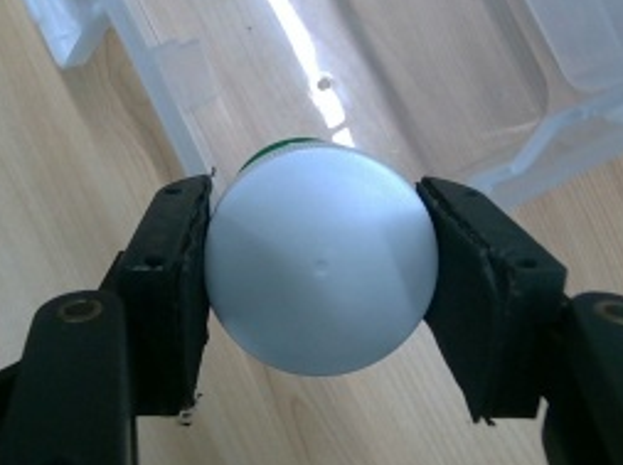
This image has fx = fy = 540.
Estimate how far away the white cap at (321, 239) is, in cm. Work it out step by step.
True size ≈ 3.8 cm
Opposite edges: (321, 143), (321, 375)
Apparent size = 375 - 143 = 232 px
Distance = focal length · true size / apparent size = 540 · 3.8 / 232 = 8.8 cm
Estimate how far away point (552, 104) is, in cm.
28.4
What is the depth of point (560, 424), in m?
0.07
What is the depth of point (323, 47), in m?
0.28
